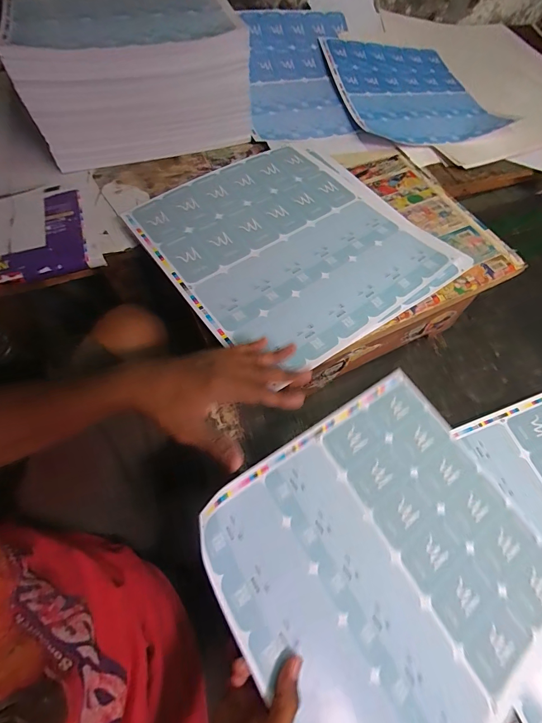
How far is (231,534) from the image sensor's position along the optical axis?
40.5 cm

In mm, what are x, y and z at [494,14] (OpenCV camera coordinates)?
(675, -1044, 957)

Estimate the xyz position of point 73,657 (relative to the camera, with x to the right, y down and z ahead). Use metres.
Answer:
(-0.166, 0.248, 0.342)

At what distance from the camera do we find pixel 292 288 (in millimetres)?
497

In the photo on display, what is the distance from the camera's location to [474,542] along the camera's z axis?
0.490 m

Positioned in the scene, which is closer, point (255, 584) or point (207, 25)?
point (255, 584)

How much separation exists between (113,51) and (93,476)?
0.626 meters

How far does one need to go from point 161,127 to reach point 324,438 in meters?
0.619

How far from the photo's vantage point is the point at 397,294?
49.4cm

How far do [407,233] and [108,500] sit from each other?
23.46 inches

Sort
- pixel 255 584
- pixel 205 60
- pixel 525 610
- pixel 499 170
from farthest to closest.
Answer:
1. pixel 499 170
2. pixel 205 60
3. pixel 525 610
4. pixel 255 584

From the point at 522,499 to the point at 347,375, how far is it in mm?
300

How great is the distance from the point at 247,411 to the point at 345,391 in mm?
160

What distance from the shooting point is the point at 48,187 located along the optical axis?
0.642 metres

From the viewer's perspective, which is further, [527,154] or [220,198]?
[527,154]

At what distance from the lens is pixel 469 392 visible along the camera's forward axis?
594 millimetres

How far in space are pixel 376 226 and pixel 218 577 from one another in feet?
1.683

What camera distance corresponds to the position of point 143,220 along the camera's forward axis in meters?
0.562

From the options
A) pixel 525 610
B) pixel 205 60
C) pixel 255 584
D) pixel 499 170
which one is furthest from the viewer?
pixel 499 170

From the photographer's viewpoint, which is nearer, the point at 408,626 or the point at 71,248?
the point at 408,626

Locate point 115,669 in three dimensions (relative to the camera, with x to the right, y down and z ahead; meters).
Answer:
(-0.145, 0.288, 0.381)

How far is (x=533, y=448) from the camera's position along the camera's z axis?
1.829ft

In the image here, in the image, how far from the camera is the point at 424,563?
0.466 metres
